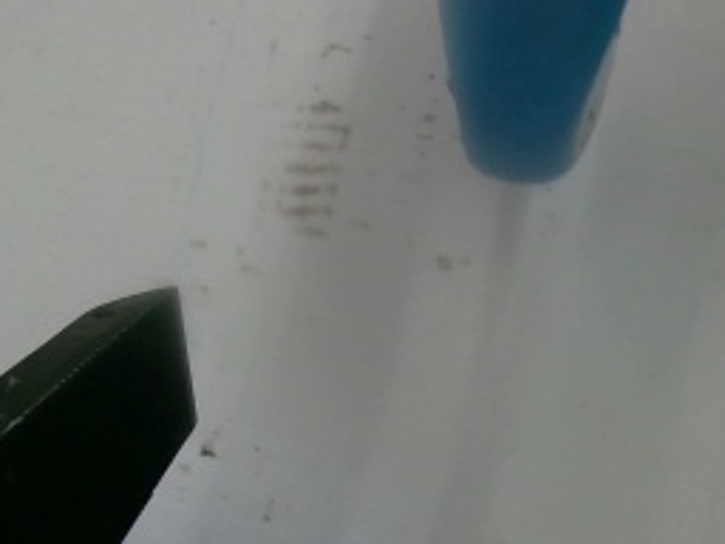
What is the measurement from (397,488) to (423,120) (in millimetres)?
179

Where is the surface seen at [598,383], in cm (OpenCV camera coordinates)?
(10.7, 5.1, 26.8)

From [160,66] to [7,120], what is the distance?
0.093 meters

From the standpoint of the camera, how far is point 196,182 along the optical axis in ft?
1.082

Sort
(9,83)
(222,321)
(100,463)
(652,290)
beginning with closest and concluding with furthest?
(100,463) < (652,290) < (222,321) < (9,83)

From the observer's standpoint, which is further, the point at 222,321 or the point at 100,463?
the point at 222,321

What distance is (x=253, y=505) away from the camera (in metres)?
0.288

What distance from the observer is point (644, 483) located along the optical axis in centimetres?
25.6

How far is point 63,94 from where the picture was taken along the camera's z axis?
0.358 m

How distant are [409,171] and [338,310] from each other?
77 millimetres

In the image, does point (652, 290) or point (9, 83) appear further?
point (9, 83)

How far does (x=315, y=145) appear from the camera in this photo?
32.0cm

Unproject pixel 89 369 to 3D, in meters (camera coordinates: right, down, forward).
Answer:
(-0.032, 0.011, 0.074)

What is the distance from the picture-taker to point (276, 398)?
0.973 ft

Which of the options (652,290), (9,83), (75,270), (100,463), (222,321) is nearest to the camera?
(100,463)

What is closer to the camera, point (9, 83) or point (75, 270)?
point (75, 270)

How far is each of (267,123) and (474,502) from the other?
8.45 inches

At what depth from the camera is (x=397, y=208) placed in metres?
0.304

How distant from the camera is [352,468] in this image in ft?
0.926

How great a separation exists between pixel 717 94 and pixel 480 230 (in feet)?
0.435

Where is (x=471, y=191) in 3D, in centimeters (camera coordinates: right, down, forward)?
(5.4, -3.9, 29.9)

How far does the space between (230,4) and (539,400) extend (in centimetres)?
26.7

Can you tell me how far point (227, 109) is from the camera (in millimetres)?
335
